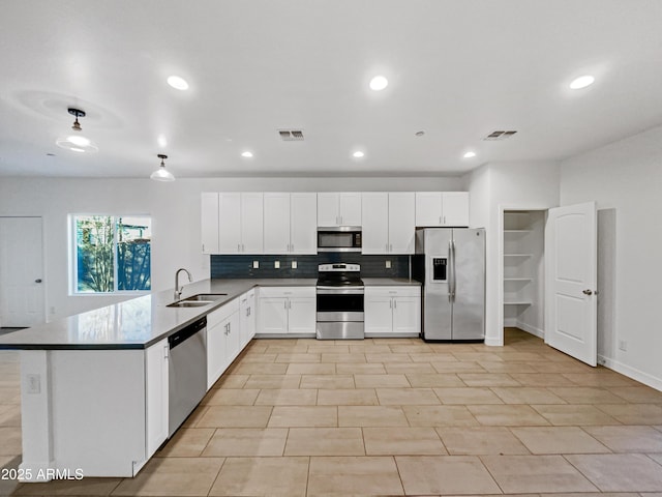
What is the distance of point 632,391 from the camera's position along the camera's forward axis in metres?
3.02

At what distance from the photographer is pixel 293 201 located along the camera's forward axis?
4.98 metres

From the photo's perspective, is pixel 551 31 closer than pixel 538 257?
Yes

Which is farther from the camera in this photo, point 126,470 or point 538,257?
point 538,257

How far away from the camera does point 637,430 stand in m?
2.41

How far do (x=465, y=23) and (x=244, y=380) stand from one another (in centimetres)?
355

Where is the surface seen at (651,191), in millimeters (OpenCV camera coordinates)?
(3329, -597, 3150)

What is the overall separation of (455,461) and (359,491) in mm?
727

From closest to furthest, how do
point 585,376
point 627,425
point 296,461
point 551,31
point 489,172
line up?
point 551,31, point 296,461, point 627,425, point 585,376, point 489,172

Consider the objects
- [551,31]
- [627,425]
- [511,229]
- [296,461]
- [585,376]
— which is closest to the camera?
[551,31]

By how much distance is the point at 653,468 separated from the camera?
200cm

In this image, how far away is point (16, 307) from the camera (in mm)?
5273

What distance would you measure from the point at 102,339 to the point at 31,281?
5040mm

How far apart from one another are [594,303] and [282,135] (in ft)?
13.5

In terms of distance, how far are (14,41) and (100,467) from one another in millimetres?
2636

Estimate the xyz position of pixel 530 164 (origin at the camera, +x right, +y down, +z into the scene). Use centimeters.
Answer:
(286, -121, 436)

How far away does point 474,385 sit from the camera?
3166 millimetres

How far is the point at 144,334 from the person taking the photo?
6.66 ft

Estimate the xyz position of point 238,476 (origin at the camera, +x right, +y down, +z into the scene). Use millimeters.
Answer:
(-594, 1464, 1944)

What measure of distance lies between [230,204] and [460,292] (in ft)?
12.7

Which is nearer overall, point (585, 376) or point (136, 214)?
point (585, 376)

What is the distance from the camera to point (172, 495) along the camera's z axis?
5.91ft

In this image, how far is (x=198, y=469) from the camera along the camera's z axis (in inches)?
78.9
